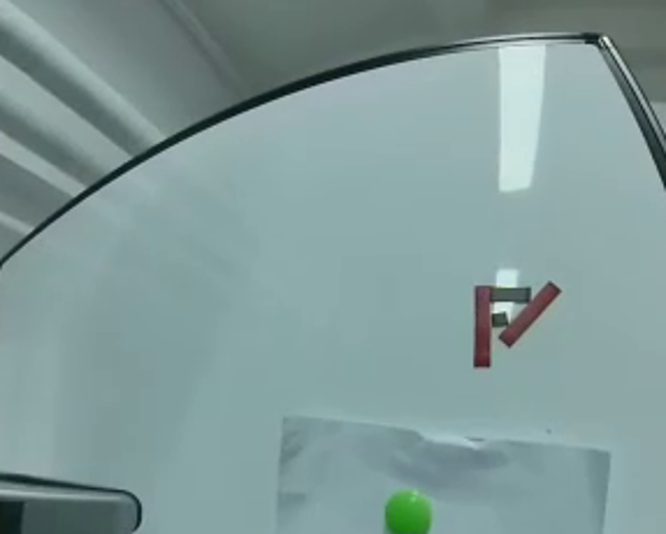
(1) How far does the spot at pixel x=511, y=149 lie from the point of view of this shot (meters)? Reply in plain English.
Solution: The distance from the camera to the spot at pixel x=511, y=149 is 0.273 meters.
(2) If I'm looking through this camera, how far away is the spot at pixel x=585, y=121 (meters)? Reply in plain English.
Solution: The distance from the camera to the spot at pixel x=585, y=121 is 0.262 meters.
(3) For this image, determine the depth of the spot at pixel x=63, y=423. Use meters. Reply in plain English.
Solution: Relative to the camera, the spot at pixel x=63, y=423 sits at a depth of 0.361 meters.
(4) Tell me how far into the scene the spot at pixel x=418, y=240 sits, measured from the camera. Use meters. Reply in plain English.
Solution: The distance between the lens and the spot at pixel x=418, y=240 is 0.263 meters.
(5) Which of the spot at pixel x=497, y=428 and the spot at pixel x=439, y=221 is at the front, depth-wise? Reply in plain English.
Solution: In this photo, of the spot at pixel x=497, y=428 and the spot at pixel x=439, y=221, the one closer to the camera is the spot at pixel x=497, y=428.
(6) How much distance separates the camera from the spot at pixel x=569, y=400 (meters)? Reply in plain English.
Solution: Along the camera's viewing axis, the spot at pixel x=569, y=400 is 0.167 meters out.
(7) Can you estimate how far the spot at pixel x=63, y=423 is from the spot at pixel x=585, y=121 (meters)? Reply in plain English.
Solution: Between the spot at pixel x=585, y=121 and the spot at pixel x=63, y=423, the distance is 0.634 meters.
